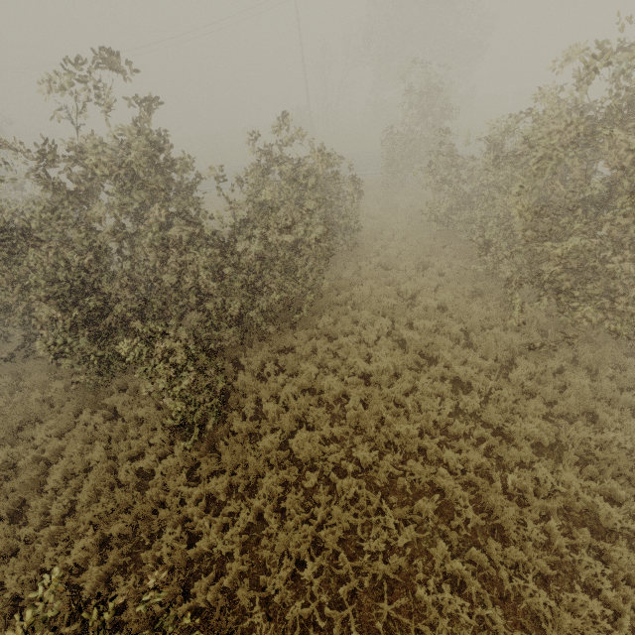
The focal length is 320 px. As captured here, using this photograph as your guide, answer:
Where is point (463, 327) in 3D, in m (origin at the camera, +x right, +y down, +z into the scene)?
(4.19, 0.30, 9.09)

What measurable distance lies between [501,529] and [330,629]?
3.43 metres

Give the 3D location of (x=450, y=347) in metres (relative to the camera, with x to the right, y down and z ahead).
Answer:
(3.92, 0.89, 9.33)

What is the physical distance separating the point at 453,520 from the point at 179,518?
5499 millimetres

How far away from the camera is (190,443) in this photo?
7.35 m

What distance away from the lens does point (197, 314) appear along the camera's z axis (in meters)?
9.05

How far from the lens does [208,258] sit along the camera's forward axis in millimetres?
8523

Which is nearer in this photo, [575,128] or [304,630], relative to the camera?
[304,630]

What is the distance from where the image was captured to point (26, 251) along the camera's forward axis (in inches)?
270

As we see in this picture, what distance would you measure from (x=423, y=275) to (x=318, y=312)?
475cm

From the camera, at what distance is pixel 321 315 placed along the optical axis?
11.3 metres

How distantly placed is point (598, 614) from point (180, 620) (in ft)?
22.0

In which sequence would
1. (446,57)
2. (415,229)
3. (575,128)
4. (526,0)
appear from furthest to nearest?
(526,0), (446,57), (415,229), (575,128)

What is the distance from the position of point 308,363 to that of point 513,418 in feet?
16.7

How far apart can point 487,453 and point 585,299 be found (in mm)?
4083

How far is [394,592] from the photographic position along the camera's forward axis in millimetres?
5355

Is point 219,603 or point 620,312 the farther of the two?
point 620,312

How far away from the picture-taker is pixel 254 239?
9531 millimetres

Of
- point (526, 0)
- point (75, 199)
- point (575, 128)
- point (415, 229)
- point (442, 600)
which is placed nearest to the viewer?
point (442, 600)

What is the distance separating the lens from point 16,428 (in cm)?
927

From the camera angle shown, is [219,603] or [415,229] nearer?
[219,603]

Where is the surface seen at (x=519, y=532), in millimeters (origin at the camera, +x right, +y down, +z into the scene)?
(3378, 3594, 5312)

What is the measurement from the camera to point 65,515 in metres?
7.19
